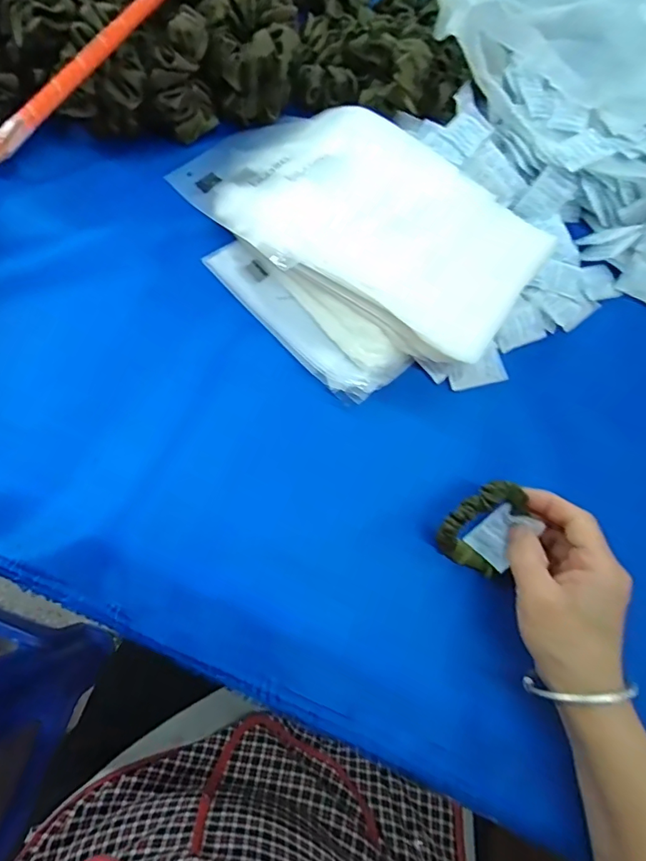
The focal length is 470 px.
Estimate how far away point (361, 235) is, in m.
0.371
